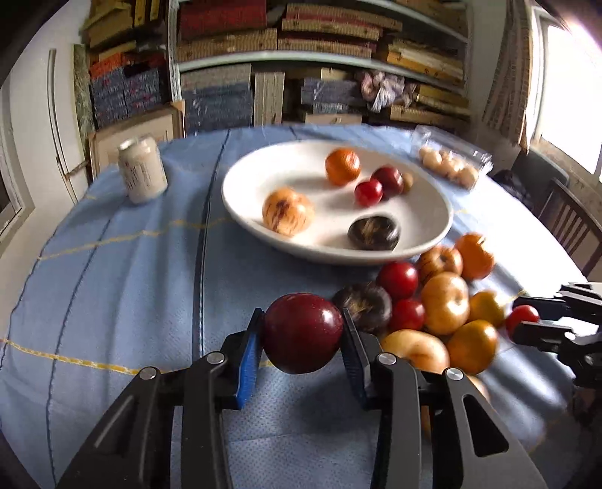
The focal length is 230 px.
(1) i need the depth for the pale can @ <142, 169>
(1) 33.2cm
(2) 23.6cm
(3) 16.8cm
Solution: (2) 23.6cm
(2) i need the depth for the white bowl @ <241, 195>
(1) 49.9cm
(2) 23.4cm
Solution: (2) 23.4cm
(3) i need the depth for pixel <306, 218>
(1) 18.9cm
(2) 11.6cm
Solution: (1) 18.9cm
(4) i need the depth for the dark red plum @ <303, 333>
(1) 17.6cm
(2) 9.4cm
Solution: (2) 9.4cm
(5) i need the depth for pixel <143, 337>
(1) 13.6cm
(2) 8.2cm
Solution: (1) 13.6cm
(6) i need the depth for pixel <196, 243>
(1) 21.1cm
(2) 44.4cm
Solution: (1) 21.1cm
